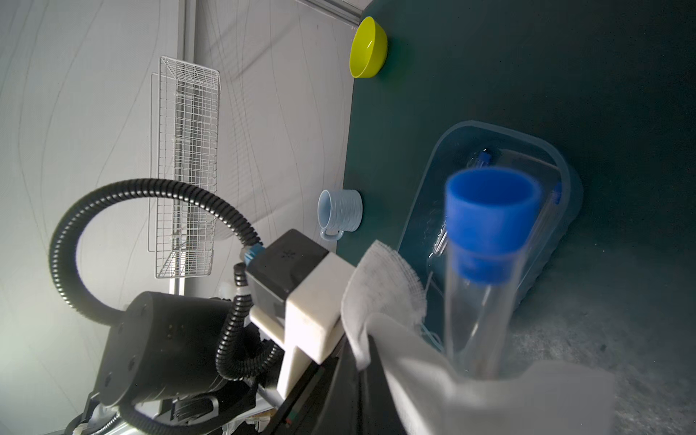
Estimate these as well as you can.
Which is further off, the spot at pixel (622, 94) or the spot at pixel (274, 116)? It would be the spot at pixel (274, 116).
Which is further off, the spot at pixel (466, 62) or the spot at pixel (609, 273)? It would be the spot at pixel (466, 62).
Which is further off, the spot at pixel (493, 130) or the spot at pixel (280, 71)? It would be the spot at pixel (280, 71).
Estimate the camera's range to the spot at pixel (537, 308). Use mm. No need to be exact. Roughly 265mm from the viewpoint.
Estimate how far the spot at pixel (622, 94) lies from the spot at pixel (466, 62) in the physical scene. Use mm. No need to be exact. It comes to 197mm.
